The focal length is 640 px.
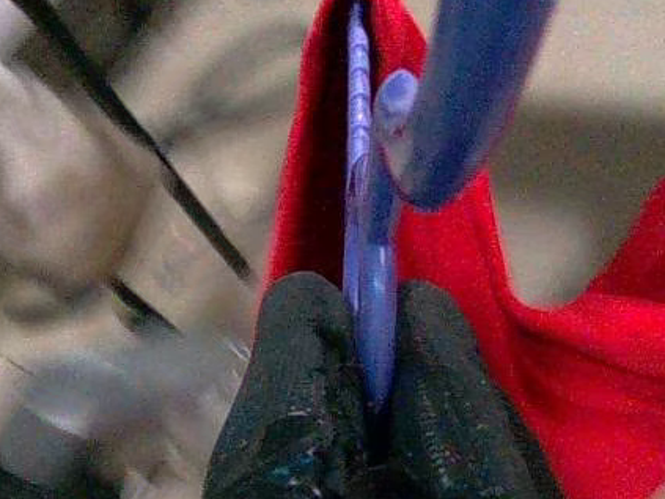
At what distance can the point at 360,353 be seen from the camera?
2.89 inches

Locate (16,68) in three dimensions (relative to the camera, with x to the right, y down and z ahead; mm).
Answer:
(-301, -172, 594)

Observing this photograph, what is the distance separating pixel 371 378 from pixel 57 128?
0.65 metres

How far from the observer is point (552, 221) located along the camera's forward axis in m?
0.96

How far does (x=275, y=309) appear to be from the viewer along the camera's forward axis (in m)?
0.08

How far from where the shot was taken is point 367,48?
0.13 m

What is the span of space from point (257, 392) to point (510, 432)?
2.6cm

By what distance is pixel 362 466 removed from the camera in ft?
0.20

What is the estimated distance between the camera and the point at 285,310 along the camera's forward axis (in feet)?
0.25

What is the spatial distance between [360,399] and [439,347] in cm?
1.1

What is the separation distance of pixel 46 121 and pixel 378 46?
1.908 feet

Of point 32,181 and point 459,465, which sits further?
point 32,181

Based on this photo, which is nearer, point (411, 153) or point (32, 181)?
point (411, 153)

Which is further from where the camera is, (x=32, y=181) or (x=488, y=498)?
(x=32, y=181)

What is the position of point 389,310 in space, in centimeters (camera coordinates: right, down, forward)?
(0.6, 0.7, 7.5)

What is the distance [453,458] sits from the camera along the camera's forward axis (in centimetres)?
6.0

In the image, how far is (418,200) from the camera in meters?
0.06

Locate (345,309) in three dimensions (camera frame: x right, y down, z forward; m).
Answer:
(0.001, 0.007, 0.079)

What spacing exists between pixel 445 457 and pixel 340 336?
19mm

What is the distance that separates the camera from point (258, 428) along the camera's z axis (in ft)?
0.20

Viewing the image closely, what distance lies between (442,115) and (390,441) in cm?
3.5
